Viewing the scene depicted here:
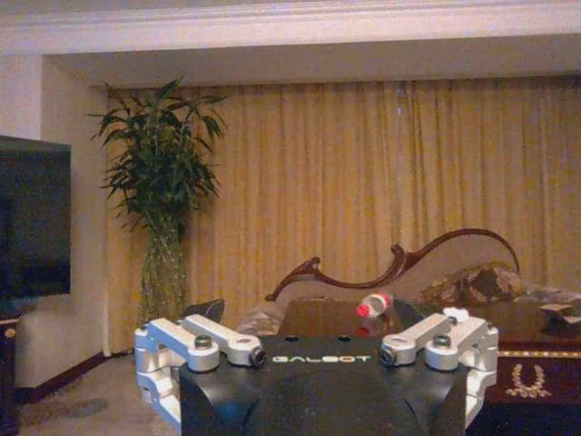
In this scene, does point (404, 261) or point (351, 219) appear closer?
point (404, 261)

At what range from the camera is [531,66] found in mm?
2661

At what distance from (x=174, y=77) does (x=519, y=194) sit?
9.705 feet

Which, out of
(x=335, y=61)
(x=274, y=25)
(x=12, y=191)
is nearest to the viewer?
(x=12, y=191)

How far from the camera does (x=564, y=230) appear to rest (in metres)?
2.902

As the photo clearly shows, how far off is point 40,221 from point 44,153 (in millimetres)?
419

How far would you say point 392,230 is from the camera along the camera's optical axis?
2.966 meters

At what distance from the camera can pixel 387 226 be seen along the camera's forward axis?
295.8 centimetres

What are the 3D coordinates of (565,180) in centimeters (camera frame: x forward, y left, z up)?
(291.6, -224.9, 35.3)

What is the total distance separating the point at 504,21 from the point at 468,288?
1.652m

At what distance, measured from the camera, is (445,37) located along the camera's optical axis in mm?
2191

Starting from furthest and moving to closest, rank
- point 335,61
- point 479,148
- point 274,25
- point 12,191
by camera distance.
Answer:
1. point 479,148
2. point 335,61
3. point 274,25
4. point 12,191

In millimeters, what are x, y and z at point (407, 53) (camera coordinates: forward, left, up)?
(2398, -775, 1151)

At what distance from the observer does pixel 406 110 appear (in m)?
3.009

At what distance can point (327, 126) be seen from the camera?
9.937 ft

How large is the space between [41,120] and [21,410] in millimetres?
1864

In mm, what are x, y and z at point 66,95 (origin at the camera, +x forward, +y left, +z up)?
(2618, 1680, 945)

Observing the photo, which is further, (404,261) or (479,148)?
(479,148)

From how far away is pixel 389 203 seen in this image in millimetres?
2965

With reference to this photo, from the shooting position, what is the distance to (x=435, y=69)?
8.852ft

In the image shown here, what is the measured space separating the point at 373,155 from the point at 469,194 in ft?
2.832

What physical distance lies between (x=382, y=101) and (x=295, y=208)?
46.11 inches

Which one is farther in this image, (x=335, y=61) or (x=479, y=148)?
(x=479, y=148)
